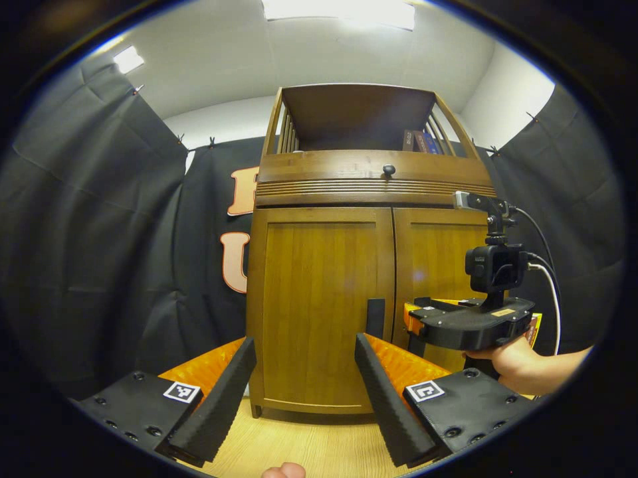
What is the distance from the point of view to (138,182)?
75.2 cm

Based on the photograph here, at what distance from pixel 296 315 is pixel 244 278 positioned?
73.2 cm

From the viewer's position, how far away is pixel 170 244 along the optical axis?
0.95 meters

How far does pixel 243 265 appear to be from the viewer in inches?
39.25

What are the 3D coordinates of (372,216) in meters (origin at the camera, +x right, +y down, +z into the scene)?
(0.093, -0.045, 0.357)

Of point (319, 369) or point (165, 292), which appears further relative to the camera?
point (165, 292)

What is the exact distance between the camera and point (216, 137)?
1.21m

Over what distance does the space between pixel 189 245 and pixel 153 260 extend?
0.22 meters

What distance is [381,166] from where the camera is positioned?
0.38 metres

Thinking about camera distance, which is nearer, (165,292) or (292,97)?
(292,97)

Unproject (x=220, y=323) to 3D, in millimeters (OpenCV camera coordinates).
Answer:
(-522, 516, 966)

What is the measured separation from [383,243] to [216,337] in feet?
3.56

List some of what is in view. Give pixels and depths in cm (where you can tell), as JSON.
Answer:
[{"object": "dark upright handle", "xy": [375, 317], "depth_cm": 31.0}, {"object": "wooden floor", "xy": [306, 445]}, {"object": "shoe cabinet", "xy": [372, 185], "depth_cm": 37.1}]

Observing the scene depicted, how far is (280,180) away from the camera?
0.40 metres

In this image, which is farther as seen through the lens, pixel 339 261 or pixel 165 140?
pixel 165 140

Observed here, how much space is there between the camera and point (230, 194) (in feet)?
3.50

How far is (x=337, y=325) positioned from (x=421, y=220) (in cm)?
25.2

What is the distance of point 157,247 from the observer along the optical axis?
876 millimetres
